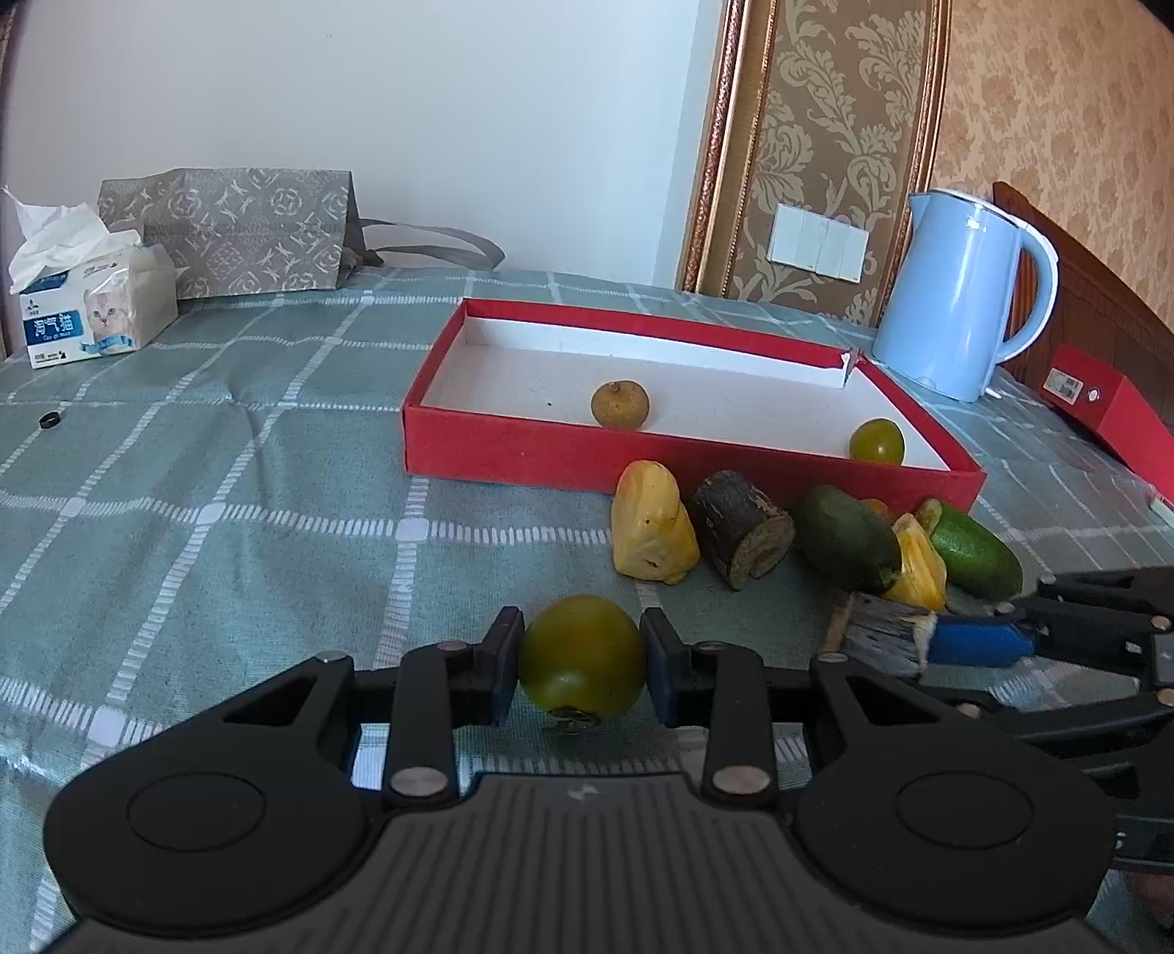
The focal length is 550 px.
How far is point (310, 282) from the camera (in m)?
0.433
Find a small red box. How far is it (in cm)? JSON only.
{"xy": [499, 398], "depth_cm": 30.9}
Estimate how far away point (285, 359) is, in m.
0.329
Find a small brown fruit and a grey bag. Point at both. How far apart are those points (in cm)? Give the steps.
Small brown fruit: at (621, 402), depth ≈ 27.6 cm
Grey bag: at (242, 230), depth ≈ 40.4 cm
Offset in the image plane ≈ 39.4 cm
Depth offset = 40.4 − 27.6 = 12.8 cm
Distance = √(offset in the image plane² + depth offset²) = √(39.4² + 12.8²) = 41.4 cm
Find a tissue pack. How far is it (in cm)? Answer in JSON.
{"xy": [136, 282], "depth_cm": 29.9}
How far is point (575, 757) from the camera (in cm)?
13.7
